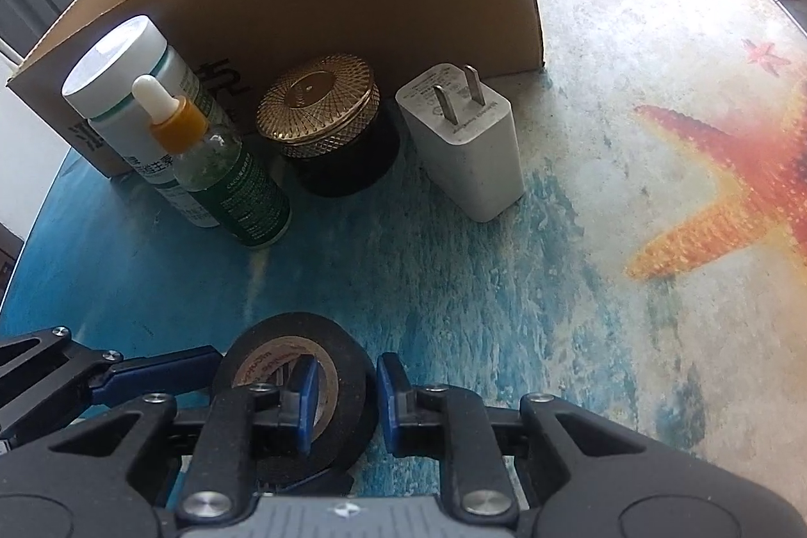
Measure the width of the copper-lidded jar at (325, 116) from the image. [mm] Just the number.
45
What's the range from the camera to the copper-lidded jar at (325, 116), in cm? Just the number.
18.2
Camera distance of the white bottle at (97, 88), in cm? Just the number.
16.0
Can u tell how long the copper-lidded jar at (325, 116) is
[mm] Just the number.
63
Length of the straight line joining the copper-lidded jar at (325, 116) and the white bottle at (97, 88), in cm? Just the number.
9.2
